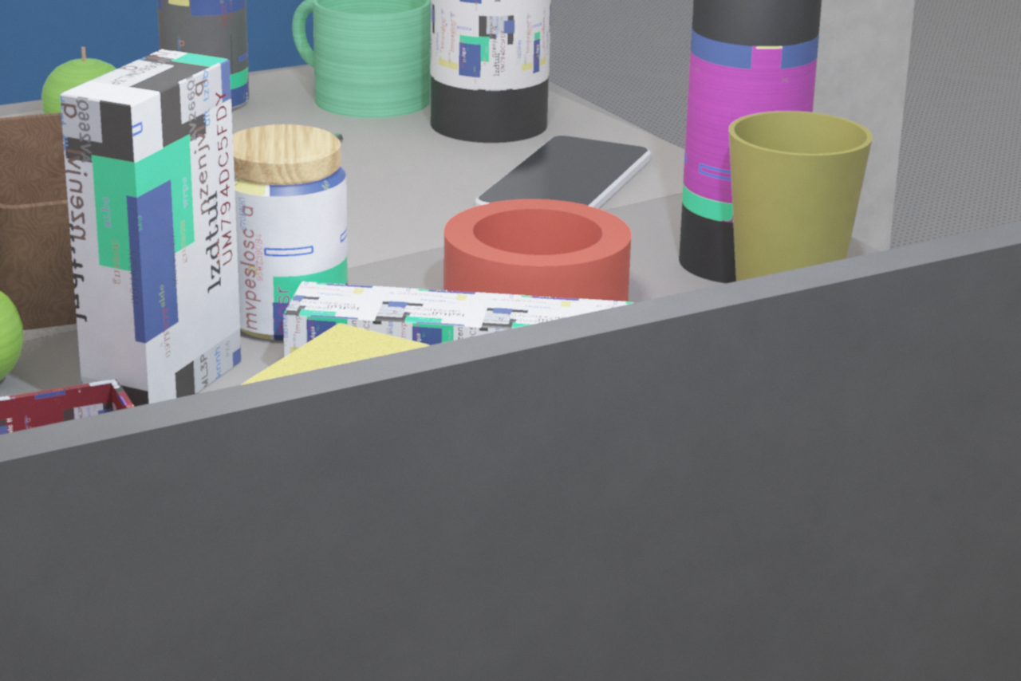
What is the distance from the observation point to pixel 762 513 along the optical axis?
34.33 inches

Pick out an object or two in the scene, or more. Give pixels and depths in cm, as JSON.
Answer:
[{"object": "phone", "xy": [569, 172], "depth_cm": 139.2}, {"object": "jar", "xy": [286, 219], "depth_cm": 110.8}]

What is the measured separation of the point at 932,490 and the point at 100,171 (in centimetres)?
42.9

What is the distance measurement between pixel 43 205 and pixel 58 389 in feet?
0.481

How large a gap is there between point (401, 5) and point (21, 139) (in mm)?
395

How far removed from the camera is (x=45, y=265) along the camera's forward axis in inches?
44.82

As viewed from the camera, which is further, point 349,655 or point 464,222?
point 464,222

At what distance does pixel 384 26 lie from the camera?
149.6 centimetres

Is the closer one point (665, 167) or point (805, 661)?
point (805, 661)

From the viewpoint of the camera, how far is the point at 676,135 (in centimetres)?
359.3

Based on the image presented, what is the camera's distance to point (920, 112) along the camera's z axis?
374.7cm

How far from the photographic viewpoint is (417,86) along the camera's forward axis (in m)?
1.532

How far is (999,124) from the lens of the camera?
3.684m

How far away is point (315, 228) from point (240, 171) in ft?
0.169

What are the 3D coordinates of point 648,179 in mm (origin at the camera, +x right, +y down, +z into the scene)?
(97, -112, 1406)

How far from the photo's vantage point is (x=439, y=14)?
145.5 cm

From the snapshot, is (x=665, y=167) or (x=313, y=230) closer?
(x=313, y=230)

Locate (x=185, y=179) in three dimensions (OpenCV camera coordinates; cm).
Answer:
(-16.6, -8.2, 102.7)
